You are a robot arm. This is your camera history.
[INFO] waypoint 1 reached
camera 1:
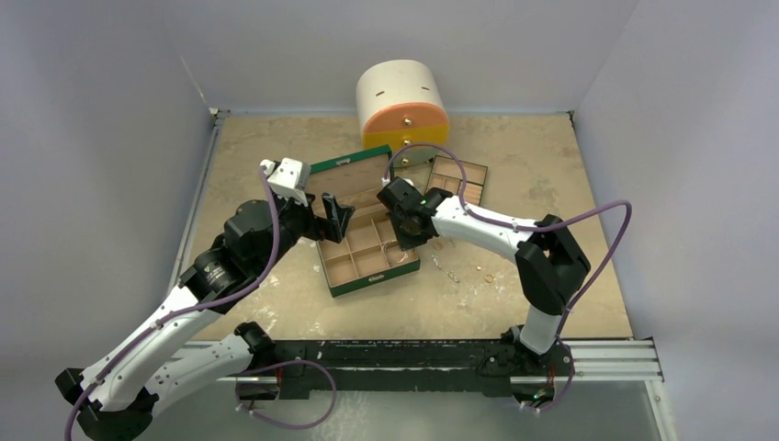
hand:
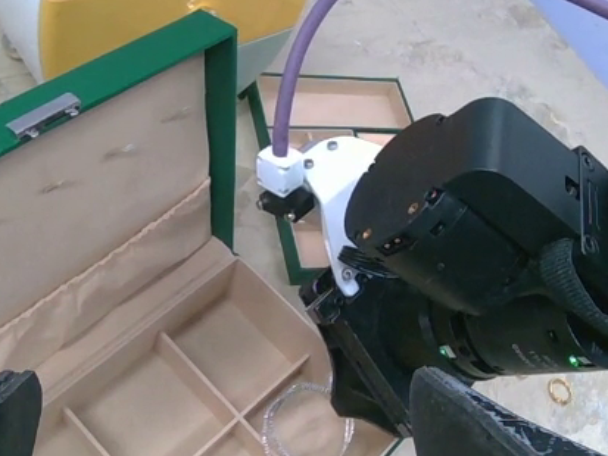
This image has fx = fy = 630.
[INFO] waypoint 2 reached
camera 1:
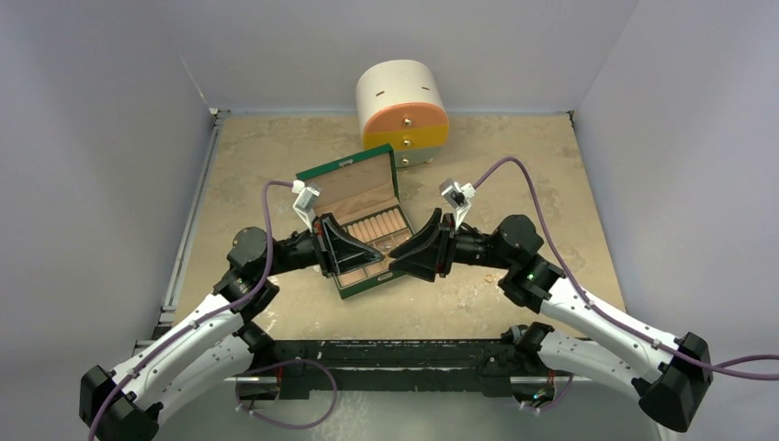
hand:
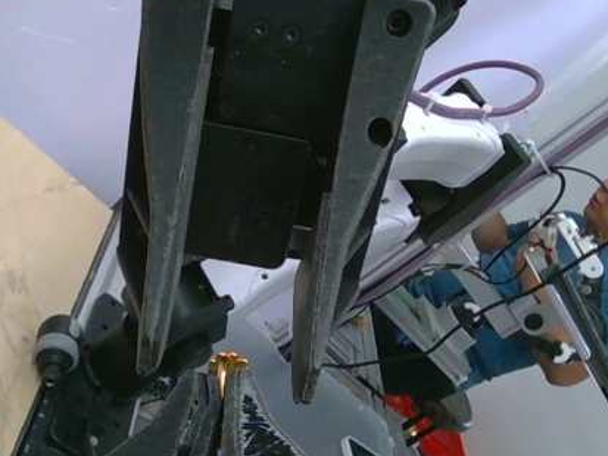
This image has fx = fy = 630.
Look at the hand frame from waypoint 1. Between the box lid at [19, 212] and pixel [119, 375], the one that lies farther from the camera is pixel [119, 375].
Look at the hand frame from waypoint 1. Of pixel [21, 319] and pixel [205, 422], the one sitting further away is pixel [205, 422].
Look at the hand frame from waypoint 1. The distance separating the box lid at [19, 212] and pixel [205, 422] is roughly 21.0 cm.
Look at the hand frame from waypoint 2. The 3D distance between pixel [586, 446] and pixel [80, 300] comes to 233.7 cm.
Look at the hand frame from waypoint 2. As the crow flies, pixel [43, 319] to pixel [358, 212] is 46.5 cm.
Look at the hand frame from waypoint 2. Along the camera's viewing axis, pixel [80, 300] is 61.6 cm out.
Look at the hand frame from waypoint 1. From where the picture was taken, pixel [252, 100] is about 59.8 cm away.
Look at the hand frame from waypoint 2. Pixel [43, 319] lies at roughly 55.9 cm from the camera.
